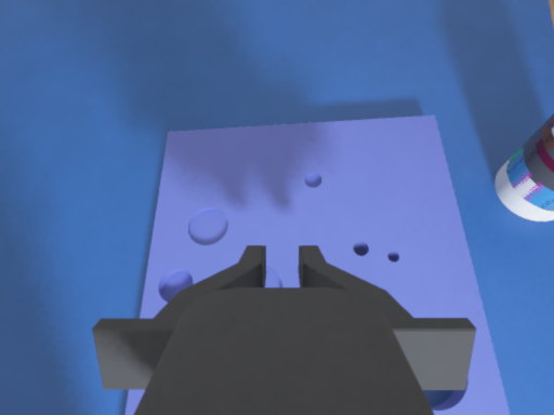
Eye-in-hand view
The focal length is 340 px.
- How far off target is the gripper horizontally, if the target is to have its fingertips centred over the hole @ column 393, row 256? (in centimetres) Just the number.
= 6
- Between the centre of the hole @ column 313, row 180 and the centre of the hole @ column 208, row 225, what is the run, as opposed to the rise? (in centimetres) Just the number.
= 7
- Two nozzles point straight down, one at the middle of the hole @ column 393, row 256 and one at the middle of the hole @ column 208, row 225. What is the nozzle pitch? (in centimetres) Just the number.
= 11
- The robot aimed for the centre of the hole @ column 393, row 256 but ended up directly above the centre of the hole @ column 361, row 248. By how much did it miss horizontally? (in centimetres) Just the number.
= 2
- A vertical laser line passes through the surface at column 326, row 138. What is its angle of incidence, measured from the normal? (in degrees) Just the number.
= 0
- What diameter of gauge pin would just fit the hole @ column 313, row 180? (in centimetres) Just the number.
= 1
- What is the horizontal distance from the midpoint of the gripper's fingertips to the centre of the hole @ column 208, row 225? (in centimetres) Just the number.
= 6
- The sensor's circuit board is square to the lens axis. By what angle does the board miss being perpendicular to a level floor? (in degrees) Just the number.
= 65
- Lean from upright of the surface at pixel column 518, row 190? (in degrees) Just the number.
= 1
